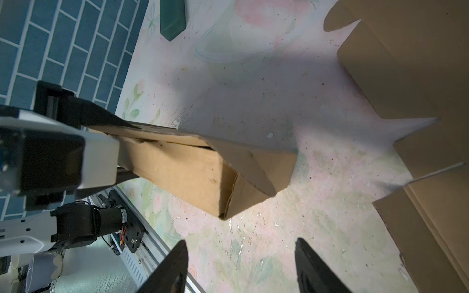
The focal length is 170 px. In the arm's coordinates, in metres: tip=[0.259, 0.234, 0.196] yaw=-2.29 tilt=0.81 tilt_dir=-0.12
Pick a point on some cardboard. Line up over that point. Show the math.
Cardboard: at (223, 175)
Spot straight below the gripper: (298, 208)
Gap right in the picture ≈ -0.017 m
Gap up in the picture ≈ 0.039 m
Picture right, in the arm's axes = (cos(yaw), sin(yaw)) = (cos(-2.29), sin(-2.29)) = (-0.659, -0.752)
Picture up, in the arm's axes = (-sin(yaw), cos(yaw)) = (0.752, -0.659)
Move = gap right * picture right + gap up * picture up = -0.017 * (-0.659, -0.752) + 0.039 * (0.752, -0.659) = (0.041, -0.013) m
Goal = tip + move = (0.259, 0.234) + (0.041, -0.013) = (0.300, 0.221) m
Length of the move = sqrt(0.041^2 + (-0.013)^2) = 0.043 m
Lined up before moving (within 0.02 m)? 0.043 >= 0.02, so no
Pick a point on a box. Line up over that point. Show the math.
Box: at (403, 54)
Spot straight below the gripper: (298, 208)
Gap right in the picture ≈ 0.139 m
Gap up in the picture ≈ 0.184 m
Picture right, in the arm's axes = (cos(yaw), sin(yaw)) = (cos(-2.29), sin(-2.29)) = (-0.659, -0.752)
Picture up, in the arm's axes = (-sin(yaw), cos(yaw)) = (0.752, -0.659)
Move = gap right * picture right + gap up * picture up = 0.139 * (-0.659, -0.752) + 0.184 * (0.752, -0.659) = (0.047, -0.226) m
Goal = tip + move = (0.259, 0.234) + (0.047, -0.226) = (0.306, 0.008) m
Length of the move = sqrt(0.047^2 + (-0.226)^2) = 0.231 m
Lined up before moving (within 0.02 m)? 0.231 >= 0.02, so no
